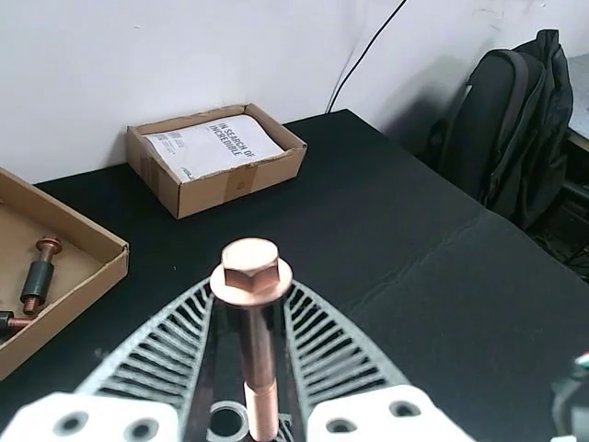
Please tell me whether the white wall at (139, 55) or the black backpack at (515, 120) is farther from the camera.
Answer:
The black backpack, I'd say.
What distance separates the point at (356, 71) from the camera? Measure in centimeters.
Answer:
The camera is 71.2 cm from the point at (356, 71).
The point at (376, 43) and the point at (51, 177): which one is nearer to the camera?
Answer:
The closer one is the point at (51, 177).
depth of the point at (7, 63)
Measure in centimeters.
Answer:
Maybe 34.7 cm.
